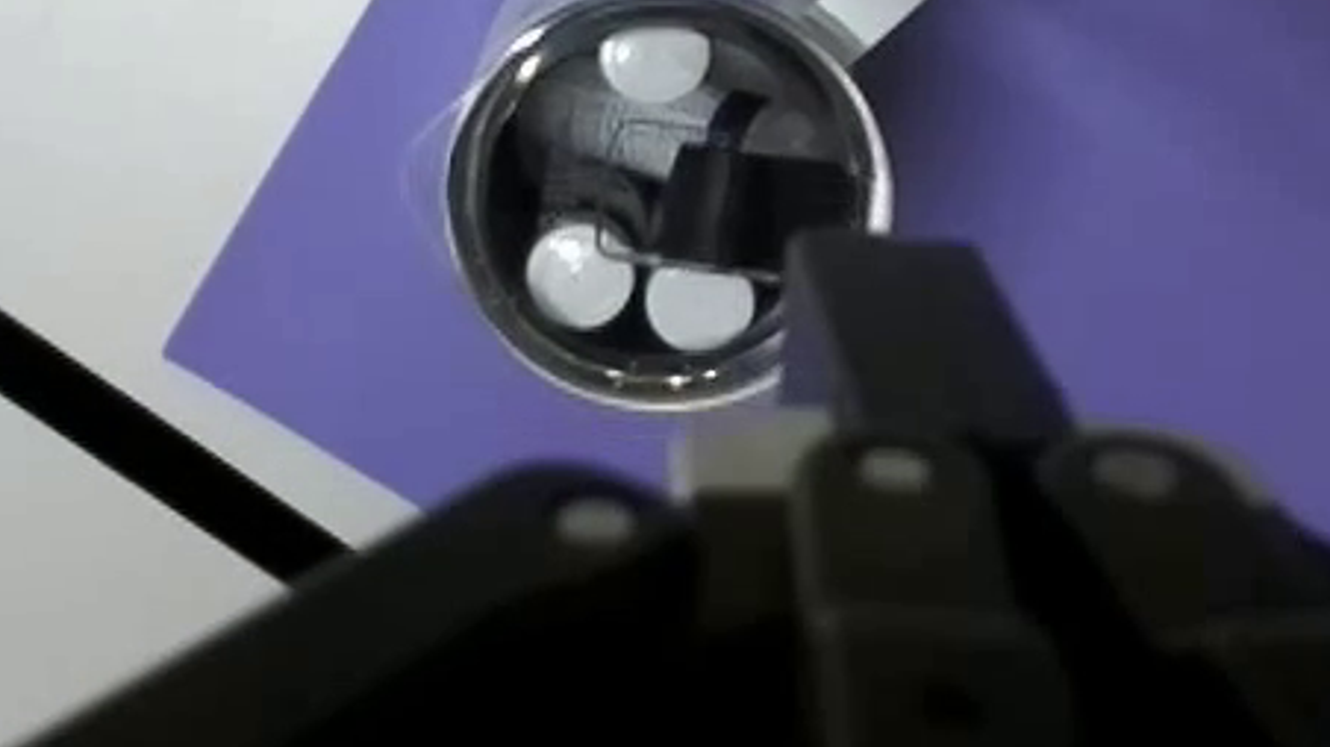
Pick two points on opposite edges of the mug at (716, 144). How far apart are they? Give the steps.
Actual span ≈ 8.1 cm
Edge pixels: (472, 87), (891, 185)
Span in the image = √((891 − 472)² + (185 − 87)²) = 430 px
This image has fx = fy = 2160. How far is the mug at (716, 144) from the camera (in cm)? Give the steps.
Depth = focal length × actual span / span in the image = 2160 × 8.1 / 430 = 40.7 cm
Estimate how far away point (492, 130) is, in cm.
41.2
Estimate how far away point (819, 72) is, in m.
0.402
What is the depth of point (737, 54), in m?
0.411
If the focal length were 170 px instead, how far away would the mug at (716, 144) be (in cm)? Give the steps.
Depth = focal length × actual span / span in the image = 170 × 8.1 / 430 = 3.2 cm
